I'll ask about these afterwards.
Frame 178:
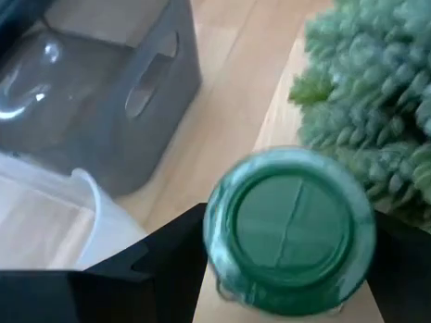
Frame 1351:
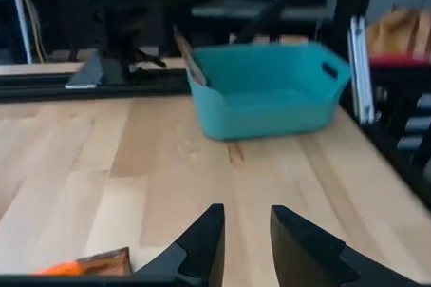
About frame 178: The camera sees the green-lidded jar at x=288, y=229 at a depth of 7.5 centimetres.
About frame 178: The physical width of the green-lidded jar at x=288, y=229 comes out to 4.4 centimetres.
